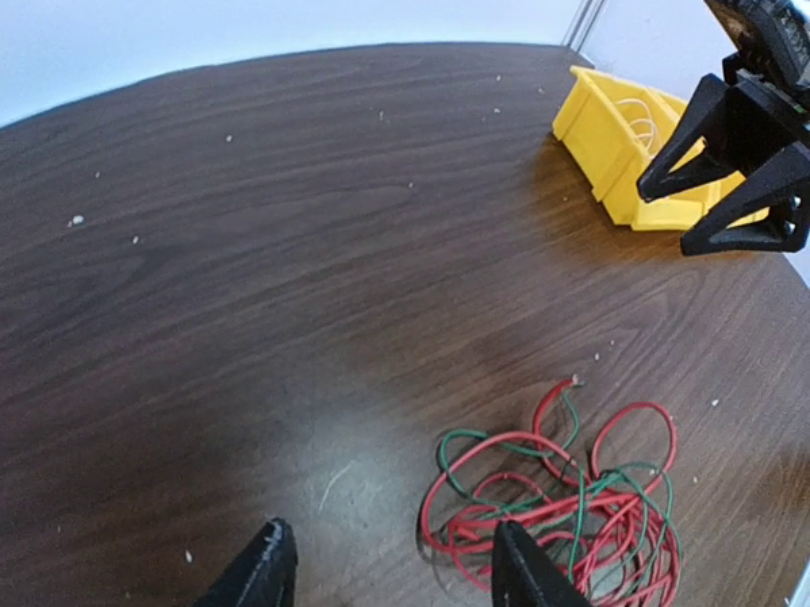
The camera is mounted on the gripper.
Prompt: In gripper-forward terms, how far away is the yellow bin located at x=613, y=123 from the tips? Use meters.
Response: 0.333

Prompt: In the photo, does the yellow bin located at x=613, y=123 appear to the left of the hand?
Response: no

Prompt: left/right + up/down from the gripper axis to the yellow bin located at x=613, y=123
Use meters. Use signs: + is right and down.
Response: (0.200, -0.092)

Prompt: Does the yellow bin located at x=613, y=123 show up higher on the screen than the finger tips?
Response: yes

